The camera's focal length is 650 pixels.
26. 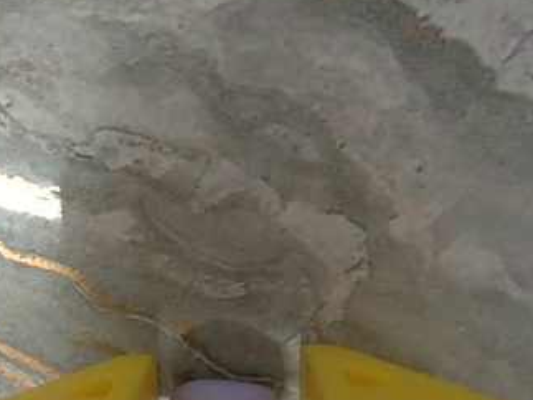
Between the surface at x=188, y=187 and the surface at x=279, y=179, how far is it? It's about 1.2 centimetres.
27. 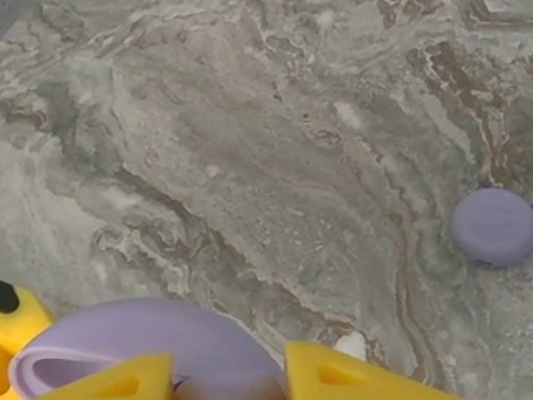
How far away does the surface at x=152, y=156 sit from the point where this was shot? 53.9 centimetres.
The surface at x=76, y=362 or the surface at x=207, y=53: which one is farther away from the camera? It would be the surface at x=207, y=53.
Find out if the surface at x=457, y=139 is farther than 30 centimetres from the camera Yep
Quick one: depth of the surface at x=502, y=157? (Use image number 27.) About 44.1 centimetres from the camera.
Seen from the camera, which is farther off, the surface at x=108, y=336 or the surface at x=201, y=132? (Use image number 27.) That's the surface at x=201, y=132.
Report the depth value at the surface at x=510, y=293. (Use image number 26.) Depth: 9.0 centimetres.
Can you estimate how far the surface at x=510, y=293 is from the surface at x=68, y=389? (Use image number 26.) ~5.9 centimetres
